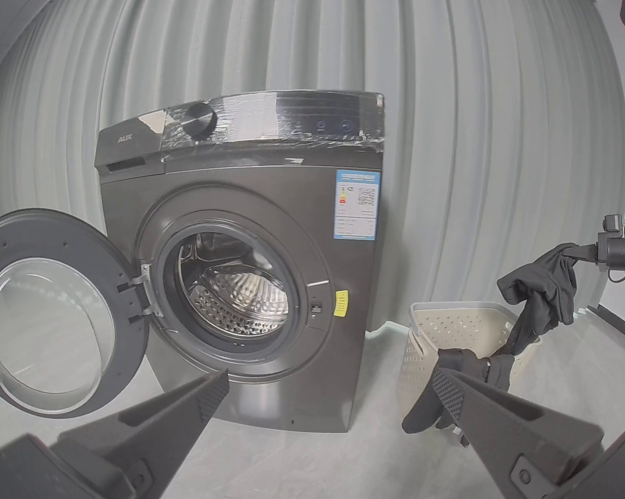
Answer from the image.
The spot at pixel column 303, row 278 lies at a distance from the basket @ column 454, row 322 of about 0.596 m.
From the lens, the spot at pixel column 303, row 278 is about 0.398 m away.
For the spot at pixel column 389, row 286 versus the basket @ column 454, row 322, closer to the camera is the basket @ column 454, row 322.
